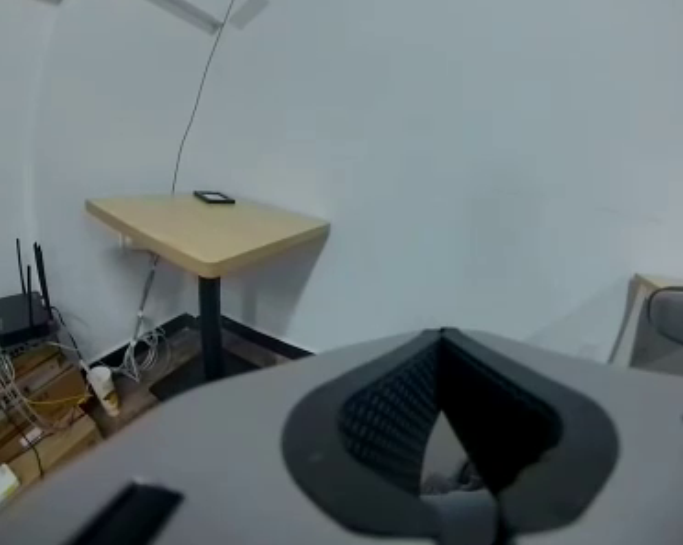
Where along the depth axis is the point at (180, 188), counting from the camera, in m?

Its depth is about 1.242 m.

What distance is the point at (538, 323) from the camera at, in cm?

Maybe 84.1 cm.

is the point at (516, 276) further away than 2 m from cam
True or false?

false

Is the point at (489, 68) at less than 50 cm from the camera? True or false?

false

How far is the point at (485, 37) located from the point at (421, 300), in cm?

Straight line: 95.5 cm.

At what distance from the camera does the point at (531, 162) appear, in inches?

Close to 26.7 in.

